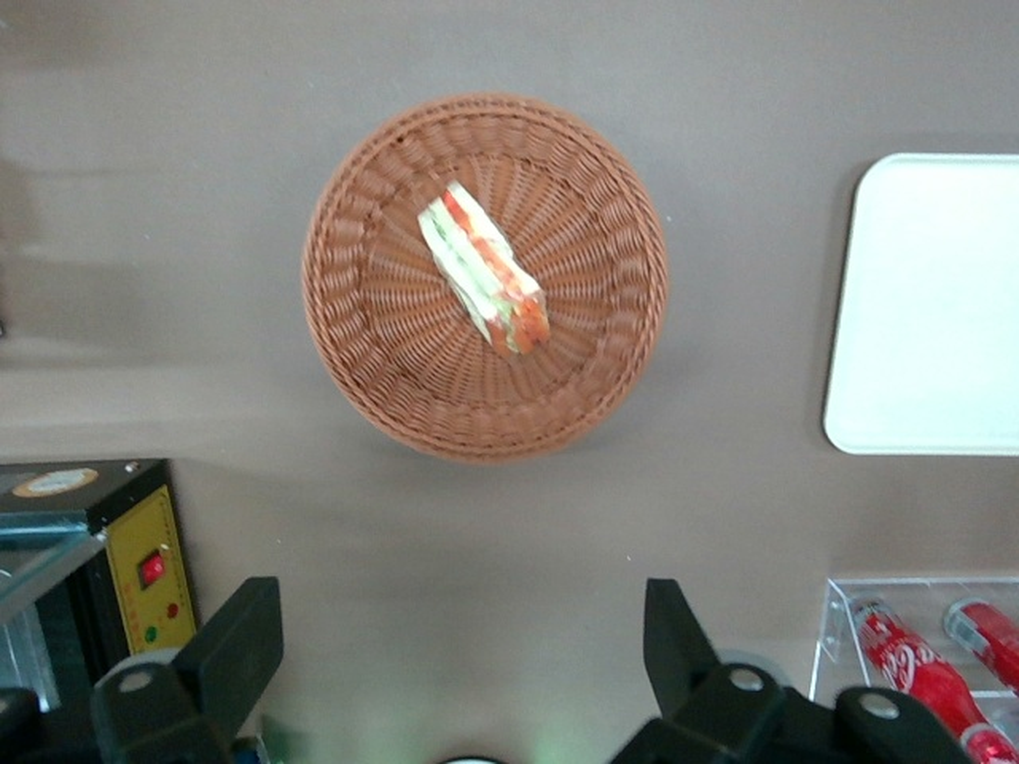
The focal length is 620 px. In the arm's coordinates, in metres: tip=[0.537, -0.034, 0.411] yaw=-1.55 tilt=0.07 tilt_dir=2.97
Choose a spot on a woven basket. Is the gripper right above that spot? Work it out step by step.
Woven basket: at (402, 349)
Spot straight below the gripper: (501, 357)
Offset right in the picture ~ -0.090 m
Offset up in the picture ~ -0.001 m
Picture right, in the arm's axes = (cos(yaw), sin(yaw)) = (cos(-1.55), sin(-1.55)) = (0.021, -1.000)
Picture up, in the arm's axes = (-sin(yaw), cos(yaw)) = (1.000, 0.021)
Move = offset right * picture right + offset up * picture up = -0.090 * (0.021, -1.000) + (-0.001) * (1.000, 0.021) = (-0.003, 0.090) m
New position = tip + move = (0.537, -0.034) + (-0.003, 0.090) = (0.534, 0.056) m
Length of the move = sqrt((-0.003)**2 + 0.090**2) = 0.090 m
Lined up (within 0.02 m)? 0.090 >= 0.02, so no
